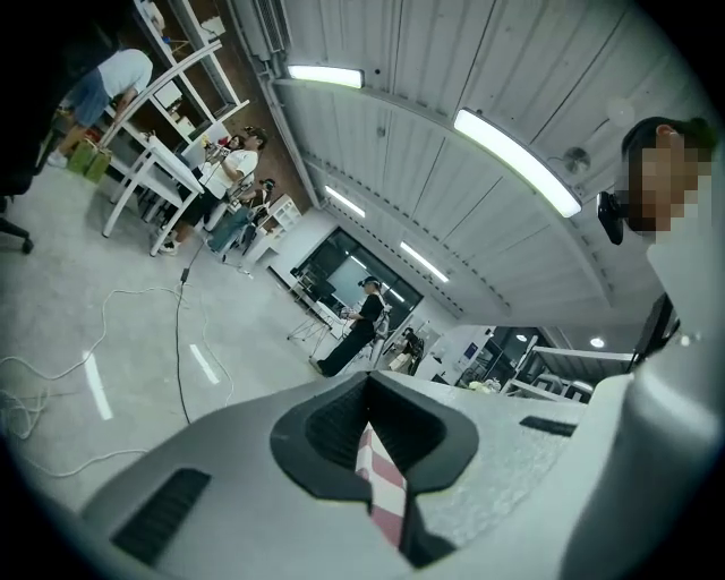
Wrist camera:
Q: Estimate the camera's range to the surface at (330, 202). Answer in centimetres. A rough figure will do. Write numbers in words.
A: four hundred ninety-five centimetres
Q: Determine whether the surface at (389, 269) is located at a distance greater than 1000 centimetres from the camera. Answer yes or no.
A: no
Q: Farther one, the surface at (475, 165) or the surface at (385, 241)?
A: the surface at (385, 241)
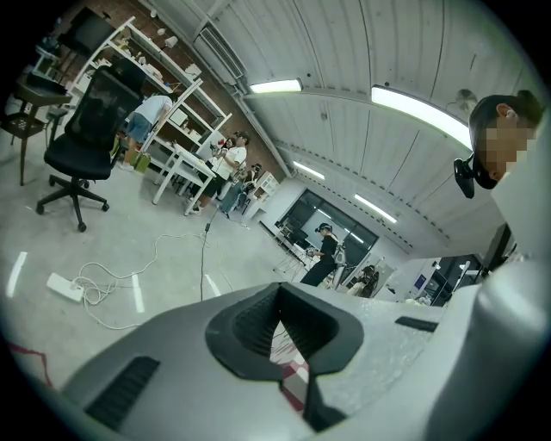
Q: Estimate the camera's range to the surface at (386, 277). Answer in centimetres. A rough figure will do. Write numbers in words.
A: three hundred eighteen centimetres
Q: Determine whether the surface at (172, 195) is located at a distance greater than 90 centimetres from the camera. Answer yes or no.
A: yes
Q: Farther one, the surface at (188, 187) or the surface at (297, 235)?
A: the surface at (297, 235)
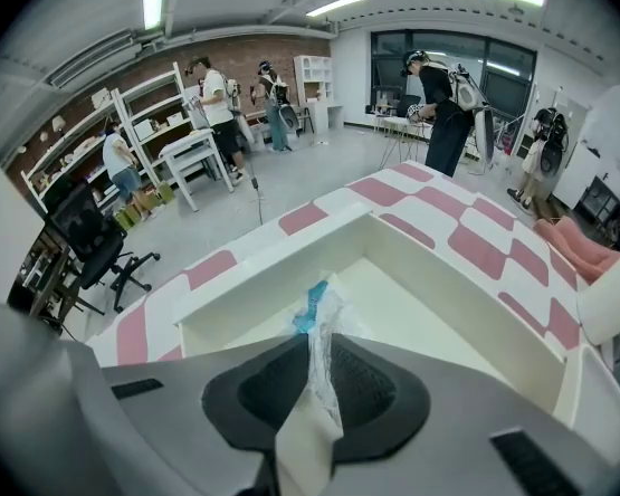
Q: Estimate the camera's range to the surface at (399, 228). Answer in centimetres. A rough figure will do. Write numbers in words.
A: twenty-one centimetres
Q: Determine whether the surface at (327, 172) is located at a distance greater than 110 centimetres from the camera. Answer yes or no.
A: yes
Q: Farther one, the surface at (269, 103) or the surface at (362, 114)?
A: the surface at (362, 114)
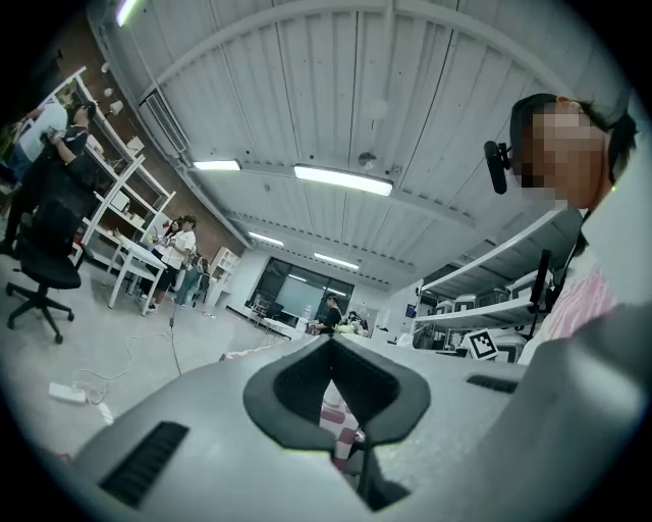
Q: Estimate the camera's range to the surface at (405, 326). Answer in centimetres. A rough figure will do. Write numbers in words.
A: four hundred eighty-eight centimetres
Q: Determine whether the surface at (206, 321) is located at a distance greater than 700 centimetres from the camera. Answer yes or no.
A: no
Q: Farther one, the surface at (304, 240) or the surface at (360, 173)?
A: the surface at (304, 240)
